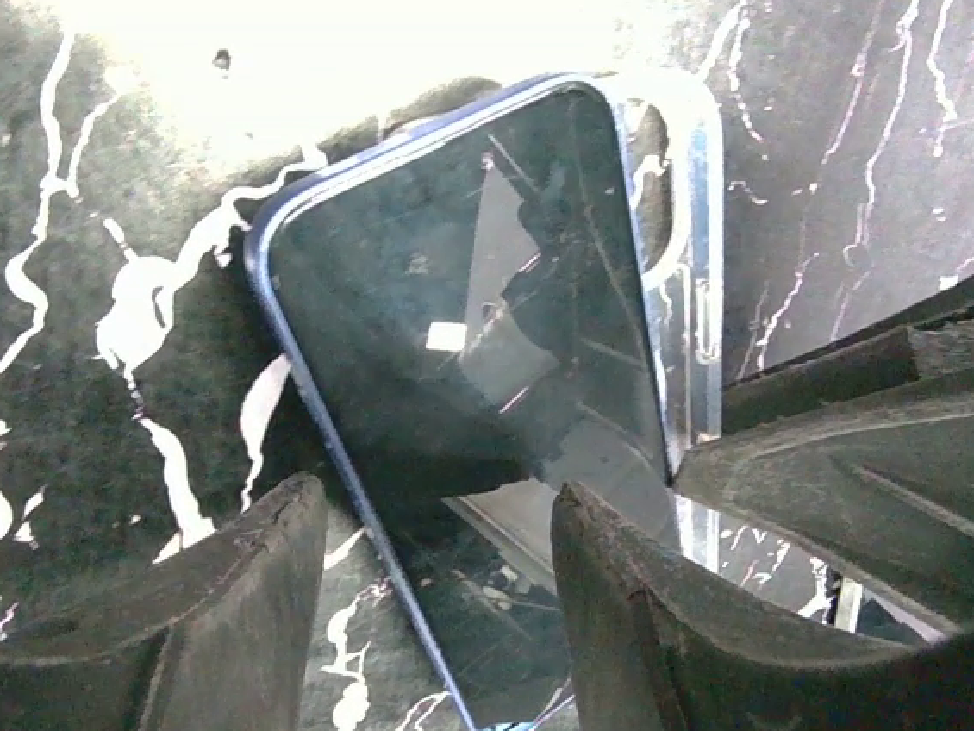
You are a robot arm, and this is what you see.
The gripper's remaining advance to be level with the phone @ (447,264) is 2.3 cm.
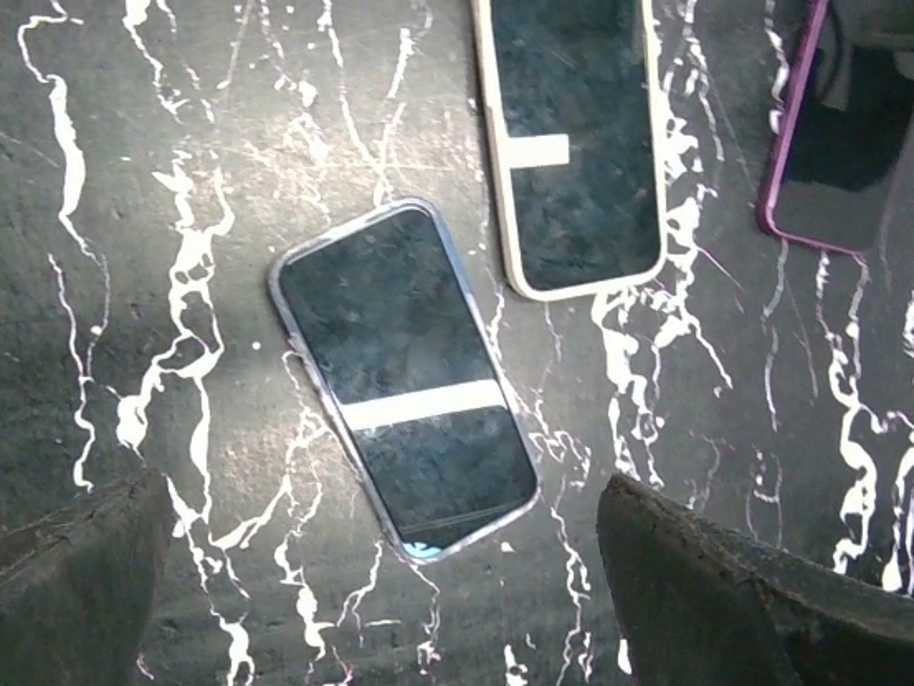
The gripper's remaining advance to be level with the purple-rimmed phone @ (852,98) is 24.8 cm.
